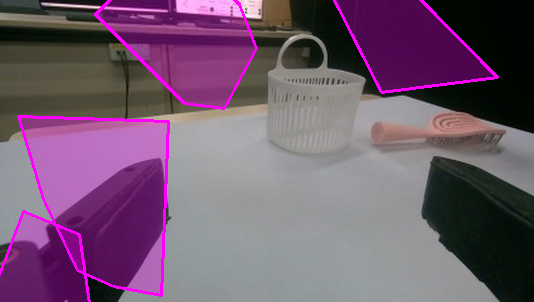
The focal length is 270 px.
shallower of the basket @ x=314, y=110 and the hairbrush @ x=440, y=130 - the basket
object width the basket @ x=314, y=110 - 119 mm
